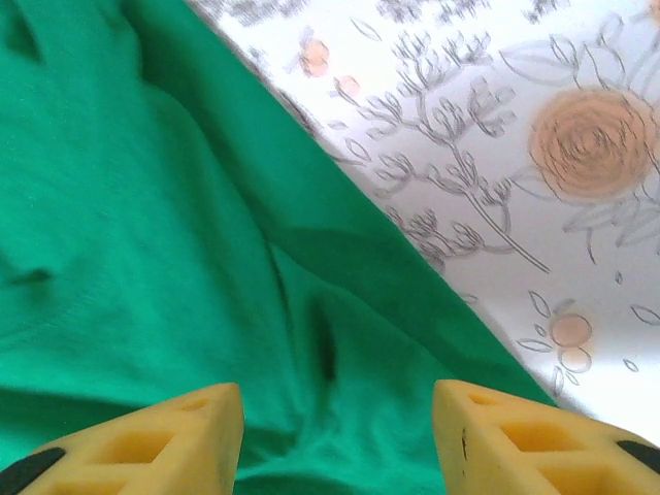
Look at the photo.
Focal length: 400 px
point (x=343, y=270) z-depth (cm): 15.3
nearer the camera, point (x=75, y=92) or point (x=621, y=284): point (x=621, y=284)
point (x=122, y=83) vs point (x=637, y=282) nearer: point (x=637, y=282)
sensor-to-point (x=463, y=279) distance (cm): 14.6
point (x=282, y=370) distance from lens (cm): 14.9
